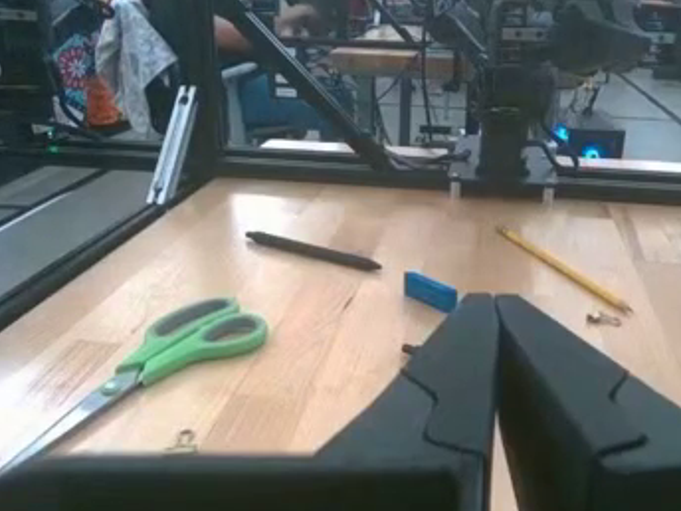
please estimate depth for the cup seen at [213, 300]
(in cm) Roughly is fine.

No cup visible.

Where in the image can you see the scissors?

[163, 363]

